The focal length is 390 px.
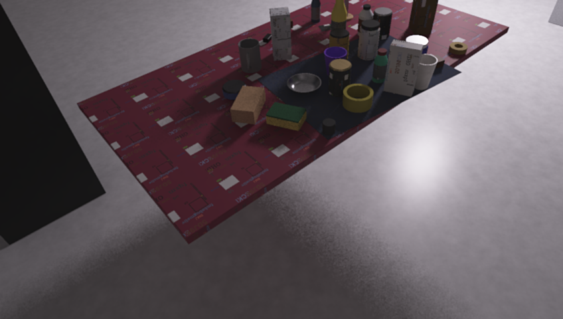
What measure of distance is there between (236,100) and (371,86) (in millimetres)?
482

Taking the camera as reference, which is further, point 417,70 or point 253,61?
point 253,61

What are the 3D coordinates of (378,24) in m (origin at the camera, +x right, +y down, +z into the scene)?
(0.355, -0.491, 1.435)

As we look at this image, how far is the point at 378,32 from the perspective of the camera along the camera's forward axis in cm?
144.9

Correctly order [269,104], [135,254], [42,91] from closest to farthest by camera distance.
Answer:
[269,104], [42,91], [135,254]

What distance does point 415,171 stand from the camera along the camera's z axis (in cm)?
203.6

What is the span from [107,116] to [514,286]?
1.674 m

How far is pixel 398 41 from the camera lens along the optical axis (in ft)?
4.150

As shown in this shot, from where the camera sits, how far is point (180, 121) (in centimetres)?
131.4

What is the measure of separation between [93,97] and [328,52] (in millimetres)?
881

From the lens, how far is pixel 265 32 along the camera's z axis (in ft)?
5.714

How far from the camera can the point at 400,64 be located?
1.280 meters

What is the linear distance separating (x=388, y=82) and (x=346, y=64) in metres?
0.162

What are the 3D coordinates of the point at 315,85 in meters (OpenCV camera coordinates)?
(0.120, -0.266, 1.409)

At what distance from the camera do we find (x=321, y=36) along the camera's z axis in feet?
5.536

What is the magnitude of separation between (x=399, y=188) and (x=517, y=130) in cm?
84.5

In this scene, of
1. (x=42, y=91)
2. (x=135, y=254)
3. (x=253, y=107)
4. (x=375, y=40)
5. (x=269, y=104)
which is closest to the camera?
(x=253, y=107)

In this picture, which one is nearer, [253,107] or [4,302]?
[253,107]

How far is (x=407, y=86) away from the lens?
132.0 centimetres

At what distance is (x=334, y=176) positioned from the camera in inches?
80.47

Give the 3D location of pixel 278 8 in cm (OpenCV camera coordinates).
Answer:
(-1.1, -56.4, 147.3)

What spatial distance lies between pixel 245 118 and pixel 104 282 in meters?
1.003
